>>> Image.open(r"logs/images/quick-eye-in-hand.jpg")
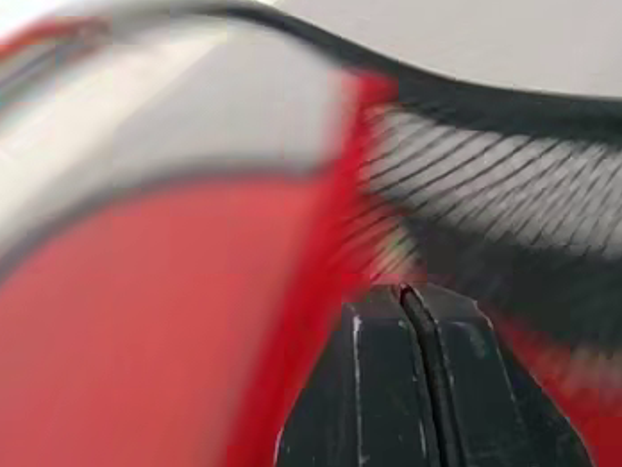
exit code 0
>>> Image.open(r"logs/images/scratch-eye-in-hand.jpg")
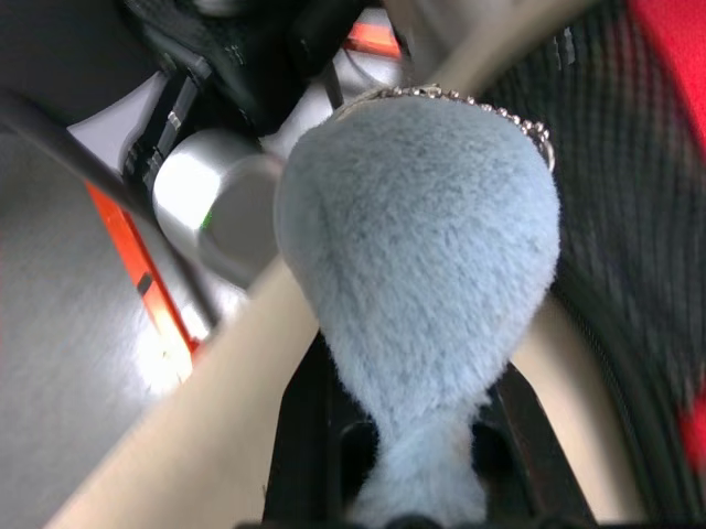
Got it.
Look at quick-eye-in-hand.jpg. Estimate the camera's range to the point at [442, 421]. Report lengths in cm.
6.5 cm

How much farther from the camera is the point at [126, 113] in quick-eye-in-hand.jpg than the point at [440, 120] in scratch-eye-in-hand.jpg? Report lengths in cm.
31.4 cm

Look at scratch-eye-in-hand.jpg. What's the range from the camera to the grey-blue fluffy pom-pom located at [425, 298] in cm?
5.8 cm

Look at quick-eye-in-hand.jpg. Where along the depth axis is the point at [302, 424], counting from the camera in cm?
6.7 cm

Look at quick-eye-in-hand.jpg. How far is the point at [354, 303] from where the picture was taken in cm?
8.5 cm

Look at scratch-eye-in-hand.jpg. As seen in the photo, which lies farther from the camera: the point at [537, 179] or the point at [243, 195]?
the point at [243, 195]

